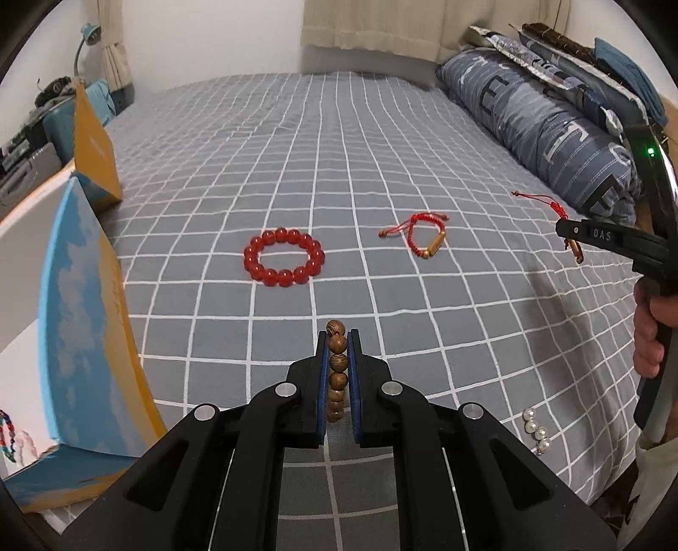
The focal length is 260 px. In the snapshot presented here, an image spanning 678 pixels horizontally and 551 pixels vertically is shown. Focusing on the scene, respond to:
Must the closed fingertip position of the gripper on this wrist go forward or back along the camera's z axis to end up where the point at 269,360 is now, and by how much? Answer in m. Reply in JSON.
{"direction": "forward", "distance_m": 0.048}

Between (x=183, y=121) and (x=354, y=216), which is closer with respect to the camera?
(x=354, y=216)

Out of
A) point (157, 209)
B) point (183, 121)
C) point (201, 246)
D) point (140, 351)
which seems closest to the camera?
point (140, 351)

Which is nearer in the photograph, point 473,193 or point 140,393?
point 140,393

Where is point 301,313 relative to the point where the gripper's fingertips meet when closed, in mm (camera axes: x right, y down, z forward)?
(-29, -7, 75)

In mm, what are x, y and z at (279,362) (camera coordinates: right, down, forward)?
(-41, 60, 178)

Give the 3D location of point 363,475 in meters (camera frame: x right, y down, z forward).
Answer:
(0.017, 0.124, 0.129)

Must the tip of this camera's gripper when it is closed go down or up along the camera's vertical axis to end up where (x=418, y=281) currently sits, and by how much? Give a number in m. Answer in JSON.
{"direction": "up", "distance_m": 0.032}

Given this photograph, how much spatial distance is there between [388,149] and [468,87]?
589 millimetres

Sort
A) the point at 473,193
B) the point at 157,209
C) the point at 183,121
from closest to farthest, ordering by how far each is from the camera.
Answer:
the point at 157,209 → the point at 473,193 → the point at 183,121

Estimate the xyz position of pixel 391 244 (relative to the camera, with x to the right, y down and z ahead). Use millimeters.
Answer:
(56, -35, 264)

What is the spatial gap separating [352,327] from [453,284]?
112 millimetres

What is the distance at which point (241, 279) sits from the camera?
0.22m

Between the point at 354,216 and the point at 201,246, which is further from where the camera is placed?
the point at 354,216

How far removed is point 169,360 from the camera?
0.551ft

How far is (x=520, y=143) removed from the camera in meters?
0.53

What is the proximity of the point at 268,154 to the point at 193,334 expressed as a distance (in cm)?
34.7

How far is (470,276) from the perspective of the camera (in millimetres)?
244

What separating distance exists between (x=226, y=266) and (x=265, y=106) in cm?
66.4

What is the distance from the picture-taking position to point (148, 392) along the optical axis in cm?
14.8

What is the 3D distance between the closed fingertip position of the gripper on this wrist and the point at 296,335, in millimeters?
70

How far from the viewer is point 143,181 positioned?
35.1cm

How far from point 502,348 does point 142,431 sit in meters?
0.28

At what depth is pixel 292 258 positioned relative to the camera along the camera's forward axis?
0.796 feet

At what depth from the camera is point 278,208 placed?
29.6 cm

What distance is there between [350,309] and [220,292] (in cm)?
11.3

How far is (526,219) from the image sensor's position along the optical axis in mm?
334
